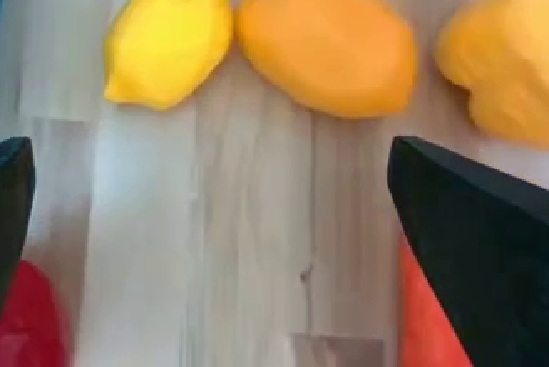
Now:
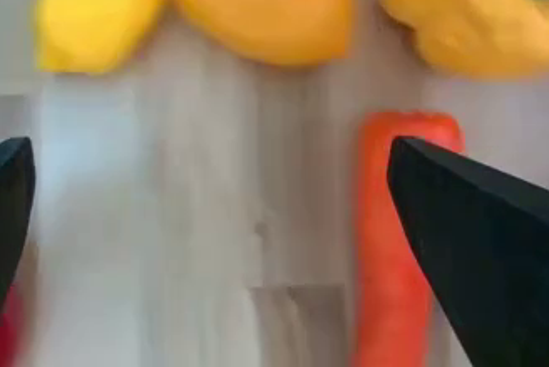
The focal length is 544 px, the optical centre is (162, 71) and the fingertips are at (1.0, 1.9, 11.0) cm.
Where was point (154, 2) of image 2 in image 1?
[221, 43]
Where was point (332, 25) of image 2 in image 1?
[393, 82]
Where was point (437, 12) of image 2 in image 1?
[499, 79]
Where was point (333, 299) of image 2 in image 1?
[373, 353]
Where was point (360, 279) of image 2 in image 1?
[403, 335]
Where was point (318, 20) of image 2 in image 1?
[381, 76]
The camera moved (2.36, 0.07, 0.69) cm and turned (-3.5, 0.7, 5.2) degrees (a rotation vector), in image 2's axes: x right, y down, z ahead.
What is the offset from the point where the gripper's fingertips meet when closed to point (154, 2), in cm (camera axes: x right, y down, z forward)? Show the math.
Match in image 1: (221, 43)
Lens distortion: small
With the camera's turn undone = (221, 43) rotated by (3.5, -0.7, -5.2) degrees = (210, 5)
Disparity in x = 210 - 154 = 56 px
Pixels from centre = 210 - 162 = 48 px
Depth = (focal length * move right - pixels from centre * move ahead) / disparity = (544 * 2.36 - 48 * 0.69) / 56 = (1283.84 - 33.12) / 56 = 1250.72 / 56 = 22.3 cm
Right of the camera = (x - centre x) * depth / focal length = (154 - 162) * 22.3 / 544 = -0.3 cm
Down from the camera = (y - centre y) * depth / focal length = (2 - 71) * 22.3 / 544 = -2.8 cm
Offset = (right, down, depth) - fingertips = (-0.3, -2.8, 22.3) - (1.0, 1.9, 11.0) = (-1.3, -4.7, 11.3) cm
Between the fingers? no
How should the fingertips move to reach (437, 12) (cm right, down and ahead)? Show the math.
Match in image 1: (499, 79)
Lens distortion: small
With the camera's turn undone = (499, 79) rotated by (3.5, -0.7, -5.2) degrees = (489, 16)
Disparity in x = 489 - 437 = 52 px
Pixels from centre = 489 - 162 = 327 px
Depth = (focal length * move right - pixels from centre * move ahead) / disparity = (544 * 2.36 - 327 * 0.69) / 52 = (1283.84 - 225.63) / 52 = 1058.21 / 52 = 20.4 cm
Right of the camera = (x - centre x) * depth / focal length = (437 - 162) * 20.4 / 544 = 10.3 cm
Down from the camera = (y - centre y) * depth / focal length = (12 - 71) * 20.4 / 544 = -2.2 cm
Offset = (right, down, depth) - fingertips = (10.3, -2.2, 20.4) - (1.0, 1.9, 11.0) = (9.3, -4.1, 9.4) cm
Between the fingers? no
